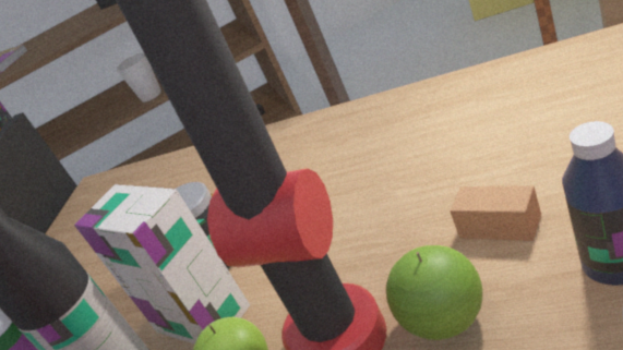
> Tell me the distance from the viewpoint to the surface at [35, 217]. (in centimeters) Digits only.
107.0
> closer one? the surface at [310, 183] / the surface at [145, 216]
surface at [310, 183]
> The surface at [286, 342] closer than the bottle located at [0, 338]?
yes
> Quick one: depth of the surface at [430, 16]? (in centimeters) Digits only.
262.7
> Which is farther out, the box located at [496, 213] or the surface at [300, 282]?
box located at [496, 213]
